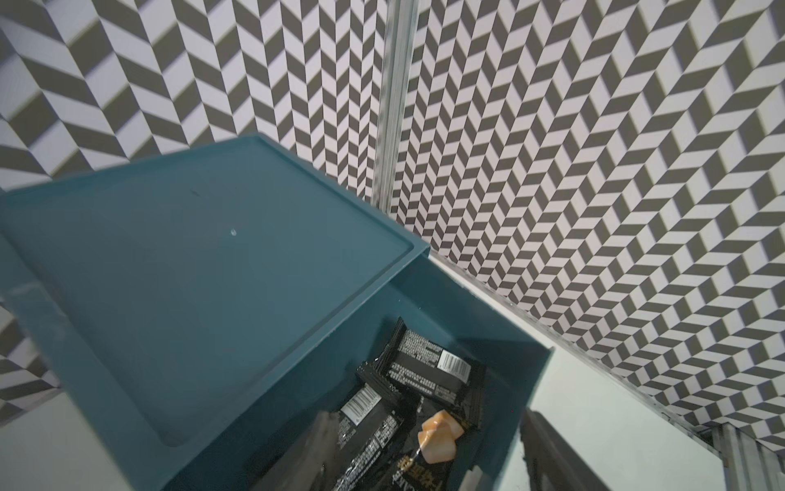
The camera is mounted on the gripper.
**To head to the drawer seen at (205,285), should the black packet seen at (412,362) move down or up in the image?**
up

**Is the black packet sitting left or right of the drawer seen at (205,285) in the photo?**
right

